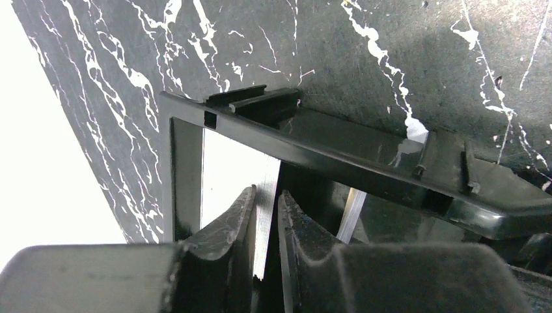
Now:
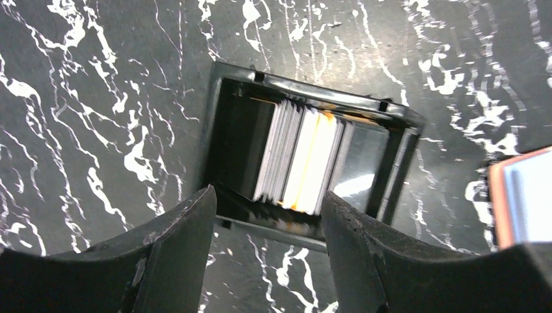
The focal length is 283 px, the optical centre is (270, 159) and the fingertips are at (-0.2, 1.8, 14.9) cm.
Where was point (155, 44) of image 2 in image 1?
[260, 3]
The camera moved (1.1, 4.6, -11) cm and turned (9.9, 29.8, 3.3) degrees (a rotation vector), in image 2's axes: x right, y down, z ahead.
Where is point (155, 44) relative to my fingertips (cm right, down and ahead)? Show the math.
Same point in image 1: (260, 3)
Lens distortion: small
Without the rotation = (260, 3) rotated by (-9.9, -29.8, -3.3) degrees = (93, 47)
Parallax in x = 93 - 155 = -62 px
Pixels from centre = 93 - 270 = -177 px
Depth = (focal length * move right - pixels from centre * move ahead) / parallax = (283 * 1.1 - (-177) * (-11)) / (-62) = (311.3 - 1947) / (-62) = -1635.7 / (-62) = 26.4 cm
Right of the camera = (x - centre x) * depth / focal length = (155 - 270) * 26.4 / 283 = -10.7 cm
Down from the camera = (y - centre y) * depth / focal length = (44 - 159) * 26.4 / 283 = -10.7 cm
From the fingertips = (right, down, depth) - fingertips = (-10.7, -10.7, 26.4) - (-0.2, 1.8, 14.9) = (-10.5, -12.5, 11.5) cm
Would the fingertips close on that exact spot? no
